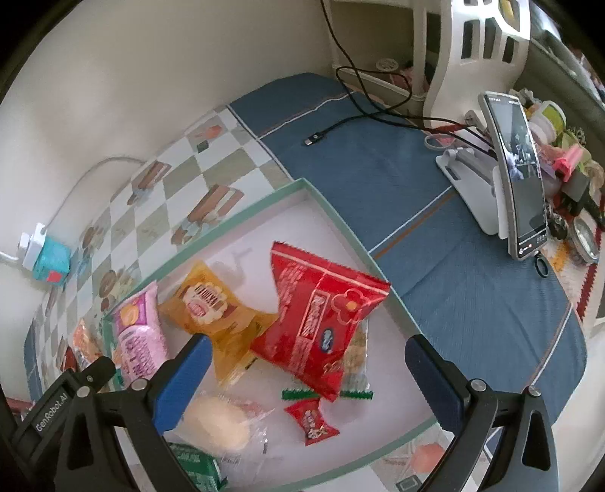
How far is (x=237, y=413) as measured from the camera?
0.14 m

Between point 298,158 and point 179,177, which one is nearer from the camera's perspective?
point 298,158

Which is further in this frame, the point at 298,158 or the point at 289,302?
the point at 298,158

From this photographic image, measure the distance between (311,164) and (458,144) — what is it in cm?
19.2

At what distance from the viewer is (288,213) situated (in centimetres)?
22.4

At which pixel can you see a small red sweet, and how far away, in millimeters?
(310, 416), 144 millimeters

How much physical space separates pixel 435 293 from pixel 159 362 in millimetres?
234

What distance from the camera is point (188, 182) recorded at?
0.907 ft

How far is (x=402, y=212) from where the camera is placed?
0.675 ft

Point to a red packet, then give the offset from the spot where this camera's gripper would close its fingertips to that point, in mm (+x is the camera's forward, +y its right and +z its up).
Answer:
(321, 318), offset (-10, 7, 10)

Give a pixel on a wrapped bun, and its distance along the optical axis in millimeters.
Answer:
(216,420), 130 millimeters

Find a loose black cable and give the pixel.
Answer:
[314, 140]

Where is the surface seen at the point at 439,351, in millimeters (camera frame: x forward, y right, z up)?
(158, 108, -69)

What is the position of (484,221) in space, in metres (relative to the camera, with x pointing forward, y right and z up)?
(0.181, 0.180, 0.046)

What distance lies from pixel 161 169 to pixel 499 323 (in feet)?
1.61

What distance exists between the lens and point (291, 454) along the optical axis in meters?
0.15

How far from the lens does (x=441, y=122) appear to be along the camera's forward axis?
225 mm

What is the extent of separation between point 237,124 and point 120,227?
252 millimetres

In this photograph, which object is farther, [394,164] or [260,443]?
[394,164]

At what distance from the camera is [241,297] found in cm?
20.3

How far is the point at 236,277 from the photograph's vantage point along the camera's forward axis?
210 millimetres

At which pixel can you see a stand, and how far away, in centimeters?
[469, 189], 19.7 centimeters
